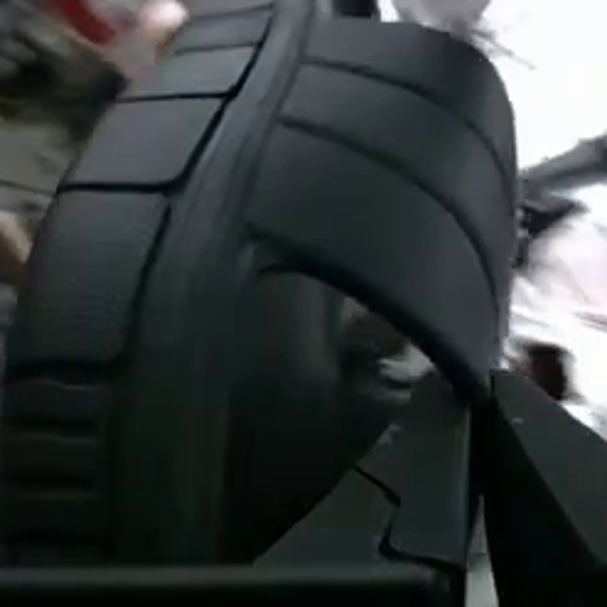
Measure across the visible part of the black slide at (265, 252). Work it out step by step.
Actual size: about 6.5 cm
Edges: (35, 244), (509, 262)
Size in pixels = sqrt((509 - 35)^2 + (262 - 244)^2) = 474 px
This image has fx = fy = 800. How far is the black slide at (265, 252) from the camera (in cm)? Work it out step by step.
Distance = focal length * actual size / size in pixels = 800 * 6.5 / 474 = 11.0 cm
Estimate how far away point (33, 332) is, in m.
0.098
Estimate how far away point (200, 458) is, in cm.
9.7
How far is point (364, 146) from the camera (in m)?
0.110
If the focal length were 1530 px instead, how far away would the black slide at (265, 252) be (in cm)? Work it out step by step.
Distance = focal length * actual size / size in pixels = 1530 * 6.5 / 474 = 21.0 cm
